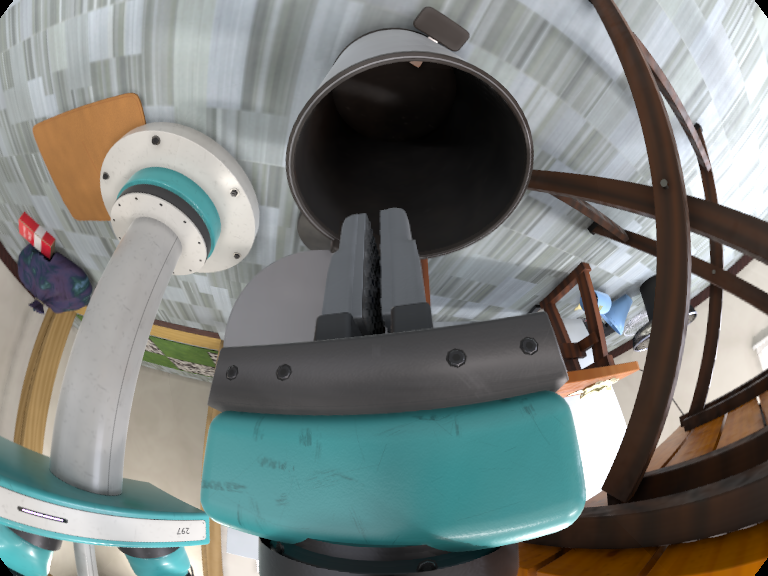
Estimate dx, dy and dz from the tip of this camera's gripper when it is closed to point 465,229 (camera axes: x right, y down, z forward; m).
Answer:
(0.105, -0.054, 0.217)

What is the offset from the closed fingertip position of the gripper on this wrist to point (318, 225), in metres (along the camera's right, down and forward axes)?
(-0.072, -0.049, 0.175)

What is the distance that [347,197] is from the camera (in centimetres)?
38.0

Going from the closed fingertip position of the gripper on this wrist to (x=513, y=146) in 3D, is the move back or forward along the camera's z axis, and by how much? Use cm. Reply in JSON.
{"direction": "forward", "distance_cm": 13.1}

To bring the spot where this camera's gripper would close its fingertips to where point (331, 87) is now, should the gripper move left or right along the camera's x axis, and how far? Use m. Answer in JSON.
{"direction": "left", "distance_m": 0.040}

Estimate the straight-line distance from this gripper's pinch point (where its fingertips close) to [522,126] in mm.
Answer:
191

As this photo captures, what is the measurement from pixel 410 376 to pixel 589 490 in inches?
50.43

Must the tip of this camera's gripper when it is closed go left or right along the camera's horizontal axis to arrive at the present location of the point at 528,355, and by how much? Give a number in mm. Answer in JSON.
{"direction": "right", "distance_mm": 34}

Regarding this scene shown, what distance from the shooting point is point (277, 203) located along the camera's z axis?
2.253 ft

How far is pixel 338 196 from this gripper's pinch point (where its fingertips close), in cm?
26.3

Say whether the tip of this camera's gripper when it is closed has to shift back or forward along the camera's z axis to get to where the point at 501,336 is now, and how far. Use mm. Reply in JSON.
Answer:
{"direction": "back", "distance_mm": 67}

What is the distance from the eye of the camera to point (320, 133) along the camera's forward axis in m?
0.357

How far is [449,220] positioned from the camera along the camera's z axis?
14.60 inches

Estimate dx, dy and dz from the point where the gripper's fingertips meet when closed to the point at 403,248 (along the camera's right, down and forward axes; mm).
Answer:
(8, 7, -33)

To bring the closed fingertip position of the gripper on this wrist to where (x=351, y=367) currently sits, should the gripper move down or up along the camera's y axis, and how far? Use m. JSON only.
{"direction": "down", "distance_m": 0.040}

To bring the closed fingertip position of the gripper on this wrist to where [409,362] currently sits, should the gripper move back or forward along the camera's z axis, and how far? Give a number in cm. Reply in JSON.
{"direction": "back", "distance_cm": 6.6}

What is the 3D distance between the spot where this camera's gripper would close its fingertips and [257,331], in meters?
0.171

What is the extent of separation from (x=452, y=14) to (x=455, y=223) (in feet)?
1.312

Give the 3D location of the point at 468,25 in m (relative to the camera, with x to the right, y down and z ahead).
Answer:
(0.152, -0.473, 0.337)

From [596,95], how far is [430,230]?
1.817 ft
